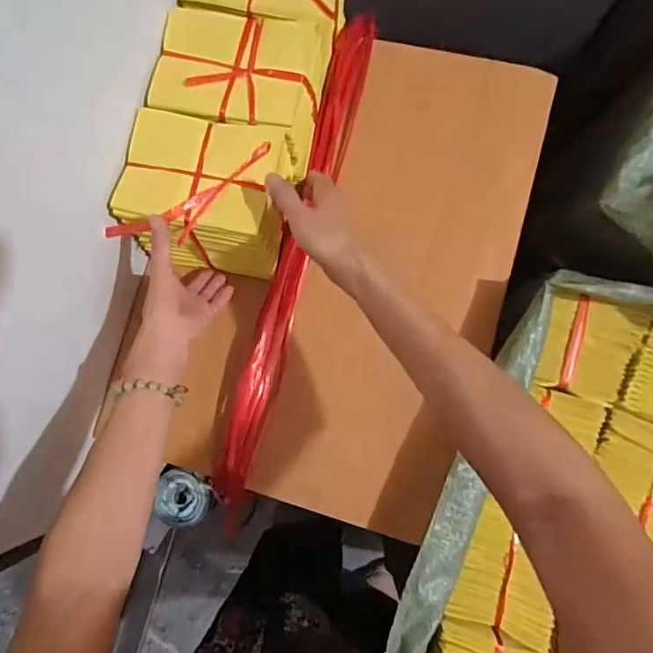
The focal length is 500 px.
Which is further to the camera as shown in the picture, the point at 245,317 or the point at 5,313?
the point at 245,317

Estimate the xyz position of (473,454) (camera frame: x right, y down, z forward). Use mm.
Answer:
(100, 88, 356)

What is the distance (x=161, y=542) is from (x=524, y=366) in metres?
1.12

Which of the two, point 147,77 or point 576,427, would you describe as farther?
point 576,427

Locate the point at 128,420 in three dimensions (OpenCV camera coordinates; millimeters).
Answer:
(-173, 82, 420)

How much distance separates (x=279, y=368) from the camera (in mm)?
594

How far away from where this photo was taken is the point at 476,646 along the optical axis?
0.56m

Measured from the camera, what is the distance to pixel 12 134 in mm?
412

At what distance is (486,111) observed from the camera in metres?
0.64

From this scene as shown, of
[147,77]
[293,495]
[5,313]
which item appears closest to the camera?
[5,313]

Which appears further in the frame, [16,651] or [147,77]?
[147,77]

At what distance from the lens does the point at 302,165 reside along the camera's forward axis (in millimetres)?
604

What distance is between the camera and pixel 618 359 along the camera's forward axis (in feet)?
1.95

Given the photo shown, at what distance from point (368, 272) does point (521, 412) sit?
150mm

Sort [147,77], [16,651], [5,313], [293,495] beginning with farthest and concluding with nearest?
[293,495], [147,77], [5,313], [16,651]

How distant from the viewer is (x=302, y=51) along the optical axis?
0.53 meters

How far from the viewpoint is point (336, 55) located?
24.90 inches

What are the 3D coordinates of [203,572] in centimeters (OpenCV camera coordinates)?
(-33.0, 65.8, 130.8)

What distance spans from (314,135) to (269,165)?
132 millimetres

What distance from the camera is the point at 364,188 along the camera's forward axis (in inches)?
25.11

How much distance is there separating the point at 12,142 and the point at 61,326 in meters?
0.18

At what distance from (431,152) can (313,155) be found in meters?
0.15

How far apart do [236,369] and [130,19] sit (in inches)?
15.73
